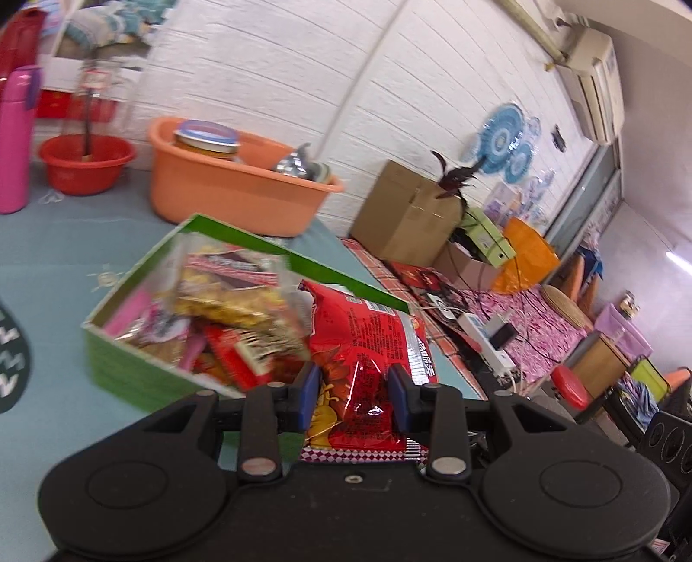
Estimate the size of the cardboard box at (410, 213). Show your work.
Real size ≈ 25.5 cm
Opposite edges: (384, 261), (430, 179)
Size in pixels = √((430 − 384)² + (261 − 179)²) = 94 px
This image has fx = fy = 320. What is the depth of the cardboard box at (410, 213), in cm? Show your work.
Depth = focal length × real size ÷ size in pixels = 320 × 25.5 ÷ 94 = 86.8 cm
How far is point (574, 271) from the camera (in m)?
2.32
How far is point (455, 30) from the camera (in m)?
0.62
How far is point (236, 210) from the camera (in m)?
0.43
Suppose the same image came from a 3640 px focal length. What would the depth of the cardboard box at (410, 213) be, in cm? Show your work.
Depth = focal length × real size ÷ size in pixels = 3640 × 25.5 ÷ 94 = 987.4 cm
